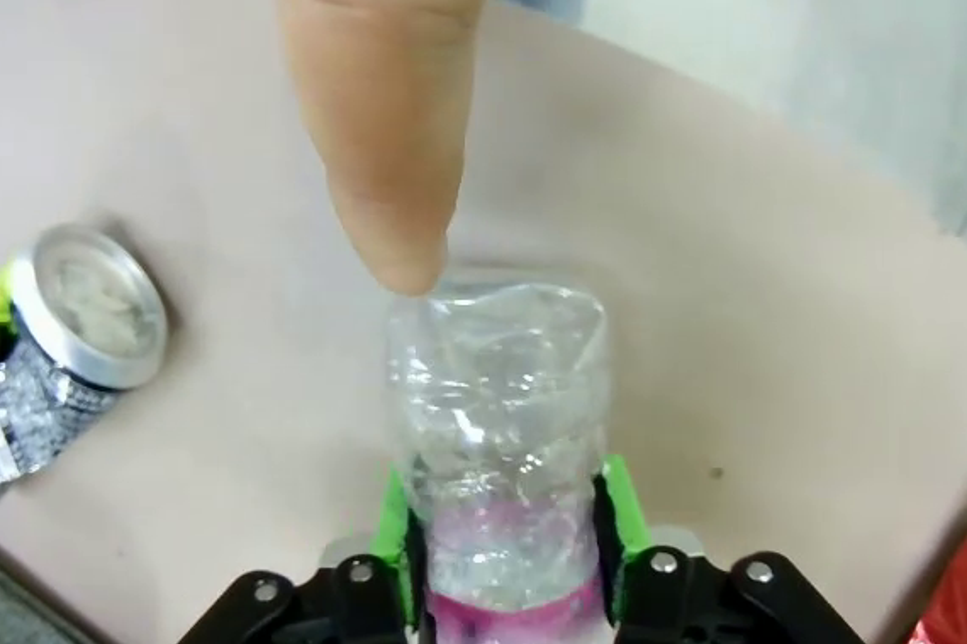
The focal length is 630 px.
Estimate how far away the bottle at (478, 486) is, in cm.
13.3
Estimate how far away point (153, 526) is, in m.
0.183
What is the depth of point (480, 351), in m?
0.129
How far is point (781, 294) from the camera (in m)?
0.152
